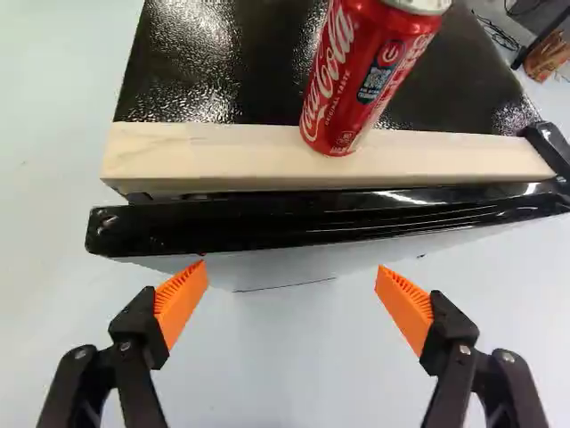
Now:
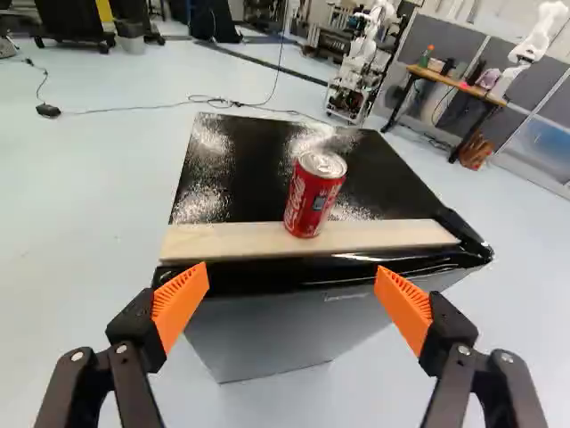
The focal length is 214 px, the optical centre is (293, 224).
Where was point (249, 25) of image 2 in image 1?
out of view
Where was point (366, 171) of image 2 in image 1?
[434, 51]
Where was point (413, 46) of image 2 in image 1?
out of view
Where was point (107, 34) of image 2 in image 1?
out of view
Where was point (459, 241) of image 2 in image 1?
[553, 173]
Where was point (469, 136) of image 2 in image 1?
[546, 34]
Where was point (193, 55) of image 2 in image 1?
out of view
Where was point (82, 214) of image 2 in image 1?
[70, 117]
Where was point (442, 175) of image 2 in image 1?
hidden
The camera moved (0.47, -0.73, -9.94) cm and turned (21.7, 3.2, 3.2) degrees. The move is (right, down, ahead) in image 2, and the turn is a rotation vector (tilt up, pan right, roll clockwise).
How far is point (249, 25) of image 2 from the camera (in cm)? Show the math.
In image 1: out of view, so can't triangulate
Depth by eye ≈ 645.4 cm
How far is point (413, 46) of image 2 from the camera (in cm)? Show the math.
In image 1: out of view, so can't triangulate
Depth by eye ≈ 257.6 cm
